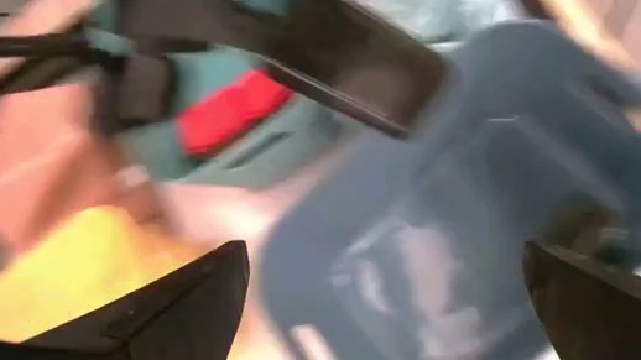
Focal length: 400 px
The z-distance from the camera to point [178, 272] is 8.7 cm.
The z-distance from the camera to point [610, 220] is 24.8 cm.
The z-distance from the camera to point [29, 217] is 45.8 cm.
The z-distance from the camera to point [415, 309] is 35.4 cm.
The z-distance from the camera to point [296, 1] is 15.9 cm.
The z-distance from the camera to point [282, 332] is 28.7 cm.
